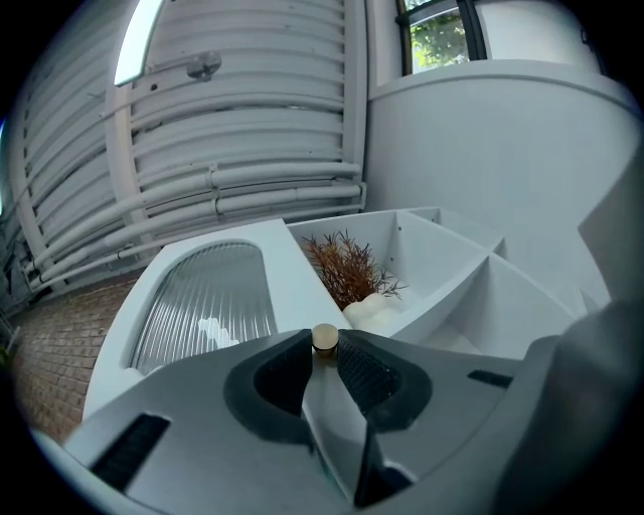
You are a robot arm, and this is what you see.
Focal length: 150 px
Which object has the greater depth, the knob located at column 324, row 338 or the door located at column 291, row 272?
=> door
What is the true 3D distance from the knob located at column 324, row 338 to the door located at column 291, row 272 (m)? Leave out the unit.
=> 0.099
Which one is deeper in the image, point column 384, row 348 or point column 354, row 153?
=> point column 354, row 153
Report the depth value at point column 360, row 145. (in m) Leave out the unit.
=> 1.107
